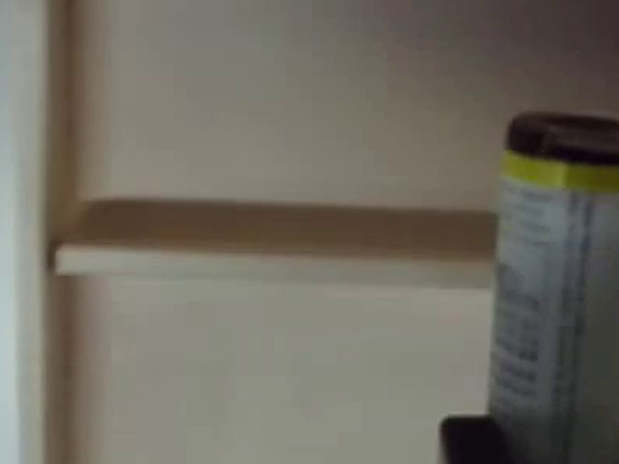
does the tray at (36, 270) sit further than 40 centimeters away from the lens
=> no
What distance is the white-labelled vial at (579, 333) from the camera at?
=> 15.8 centimeters
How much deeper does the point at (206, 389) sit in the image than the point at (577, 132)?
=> 13.4 centimeters
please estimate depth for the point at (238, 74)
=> 28.0 centimeters
